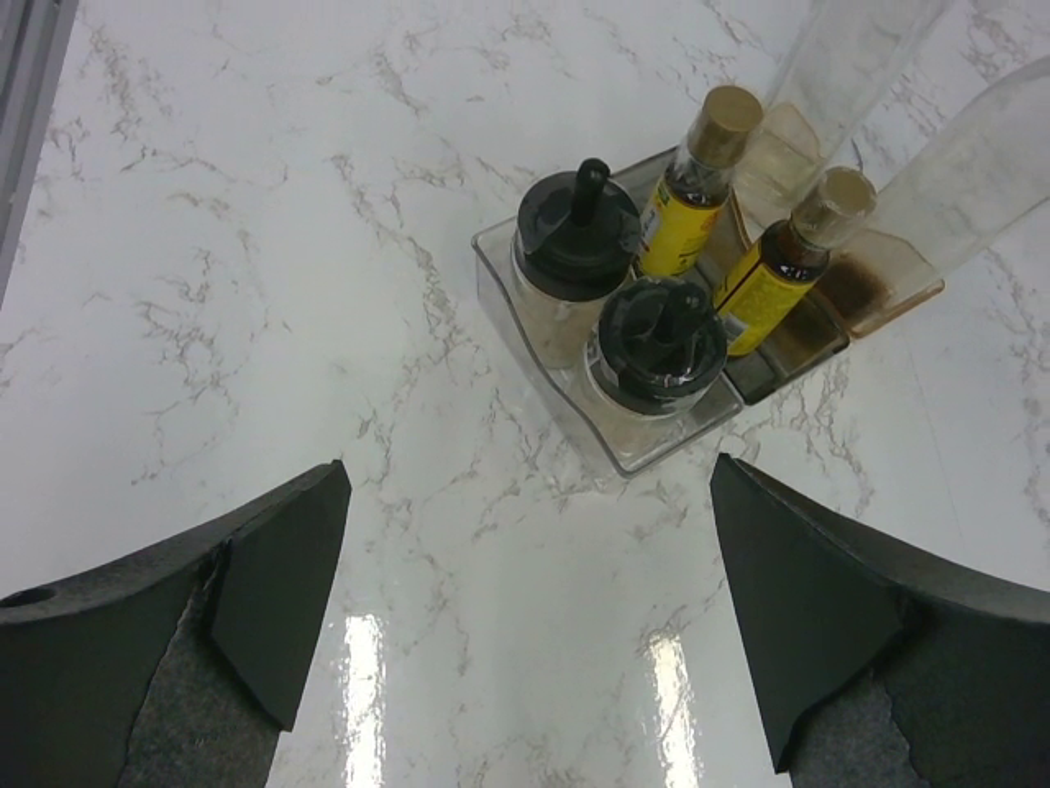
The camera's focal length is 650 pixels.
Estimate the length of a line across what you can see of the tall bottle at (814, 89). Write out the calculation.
Real span ≈ 5.1 cm
Edges: (782, 65), (858, 122)
Span in the image = sqrt((858 - 782)^2 + (122 - 65)^2) = 95 px
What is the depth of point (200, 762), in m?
0.09
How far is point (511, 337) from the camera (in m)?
0.40
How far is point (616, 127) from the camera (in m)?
0.48
